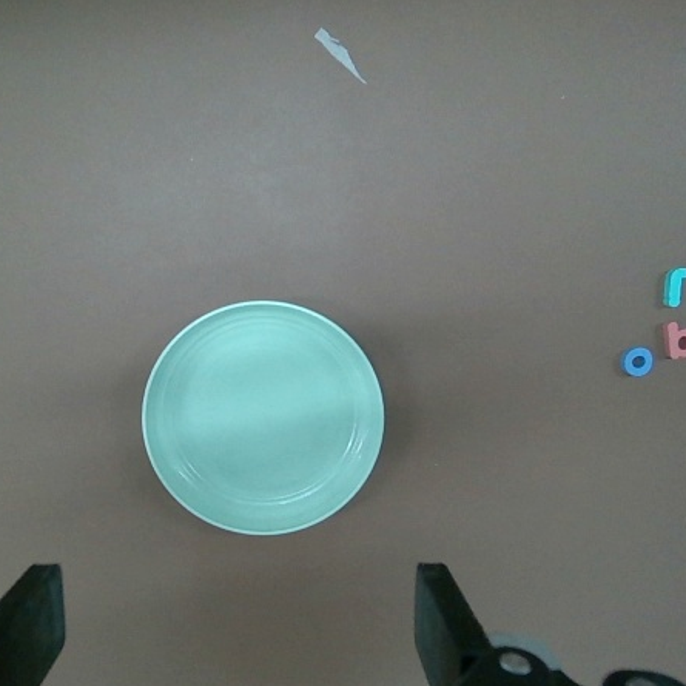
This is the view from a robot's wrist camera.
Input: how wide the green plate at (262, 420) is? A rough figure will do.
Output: 0.20 m.
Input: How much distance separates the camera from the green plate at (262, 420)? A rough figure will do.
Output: 0.51 m.
